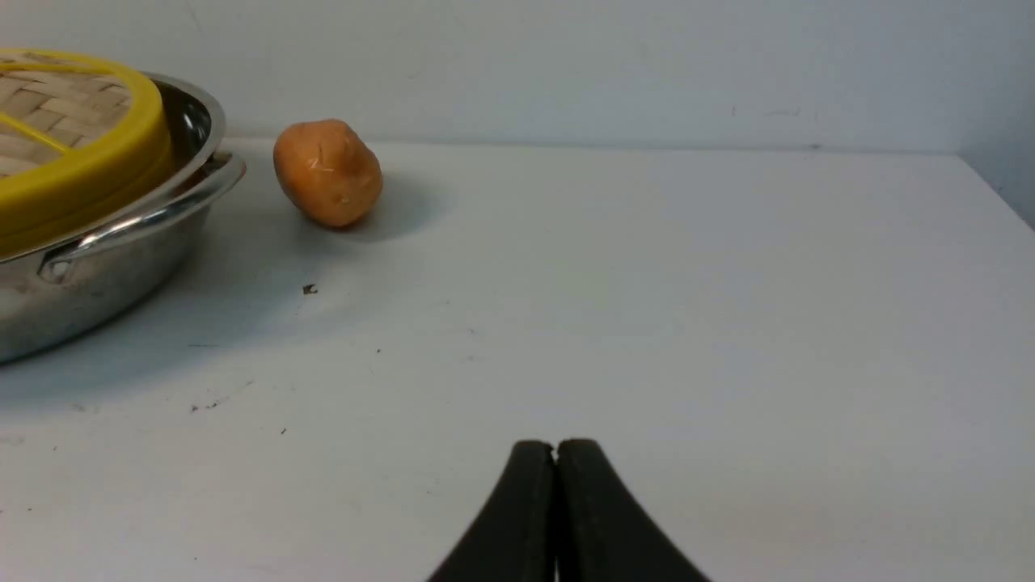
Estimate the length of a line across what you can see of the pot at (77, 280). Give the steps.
True size ~ 17.9 cm
Opposite edges: (12, 358), (217, 102)
Size in pixels = sqrt((217 - 12)**2 + (358 - 102)**2) = 328 px
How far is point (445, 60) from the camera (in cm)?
54.7
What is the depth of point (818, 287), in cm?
41.3
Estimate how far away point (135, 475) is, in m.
0.308
